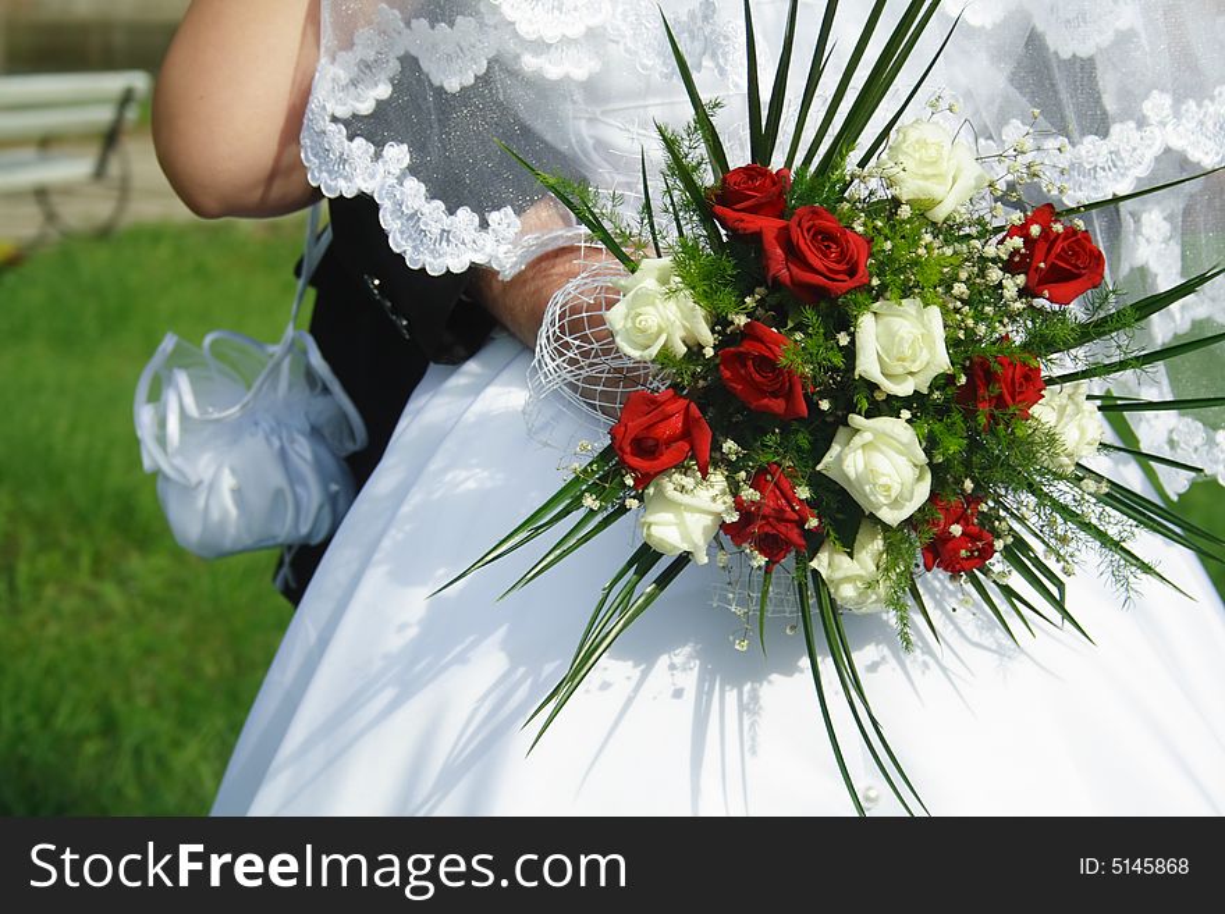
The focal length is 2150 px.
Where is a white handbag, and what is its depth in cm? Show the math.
Location: (248, 434)
Edges: (231, 554), (312, 209)
Size in the image = √((312 - 231)² + (554 - 209)²) = 354 px
Actual size ≈ 25.4 cm
Distance from the camera = focal length × actual size / size in the image = 2150 × 25.4 / 354 = 154.3 cm
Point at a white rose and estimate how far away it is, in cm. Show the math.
Location: (931, 169)
Edges: (892, 141), (970, 196)
Size in the image = √((970 - 892)² + (196 - 141)²) = 95 px
Actual size ≈ 4.9 cm
Distance from the camera = focal length × actual size / size in the image = 2150 × 4.9 / 95 = 110.9 cm
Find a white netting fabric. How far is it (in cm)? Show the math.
Location: (582, 355)
Edges: (564, 443), (597, 248)
Size in the image = √((597 - 564)² + (443 - 248)²) = 198 px
Actual size ≈ 11.1 cm
Distance from the camera = focal length × actual size / size in the image = 2150 × 11.1 / 198 = 120.5 cm
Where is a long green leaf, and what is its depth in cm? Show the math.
Location: (820, 686)
Edges: (798, 564), (859, 814)
Size in the image = √((859 - 798)² + (814 - 564)²) = 257 px
Actual size ≈ 13.6 cm
Distance from the camera = focal length × actual size / size in the image = 2150 × 13.6 / 257 = 113.8 cm
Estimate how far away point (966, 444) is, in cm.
111.5
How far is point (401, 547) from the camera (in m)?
1.286
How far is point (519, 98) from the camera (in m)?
1.209
